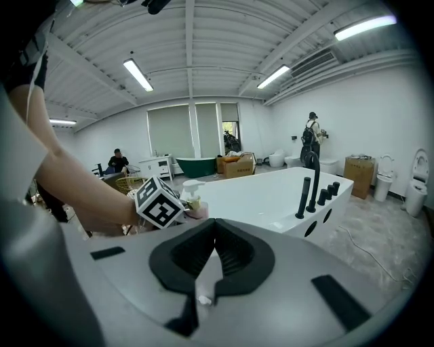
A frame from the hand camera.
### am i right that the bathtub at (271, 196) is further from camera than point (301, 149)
nope

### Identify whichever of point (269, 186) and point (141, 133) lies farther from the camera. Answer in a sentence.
Of the two, point (269, 186) and point (141, 133), the farther is point (141, 133).

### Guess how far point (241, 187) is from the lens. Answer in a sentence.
From the viewpoint of this photo, point (241, 187) is 2.9 ft away.

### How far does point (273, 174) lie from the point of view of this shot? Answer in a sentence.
Point (273, 174) is at a depth of 3.5 ft.

